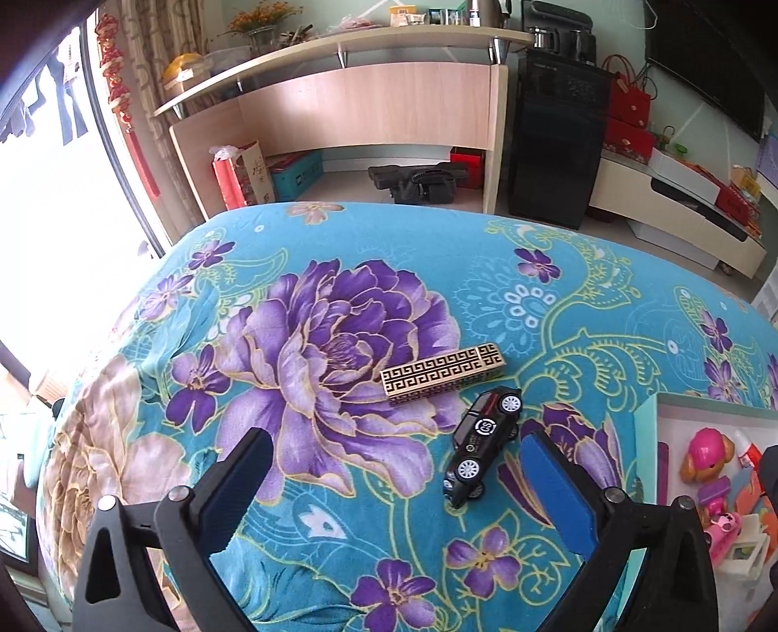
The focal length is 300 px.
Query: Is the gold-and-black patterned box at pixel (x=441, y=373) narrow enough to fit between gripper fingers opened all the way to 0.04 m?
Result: Yes
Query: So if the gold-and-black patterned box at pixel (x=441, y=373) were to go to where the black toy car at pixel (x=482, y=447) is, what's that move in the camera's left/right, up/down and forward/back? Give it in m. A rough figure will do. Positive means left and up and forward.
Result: -0.01, -0.03, -0.05
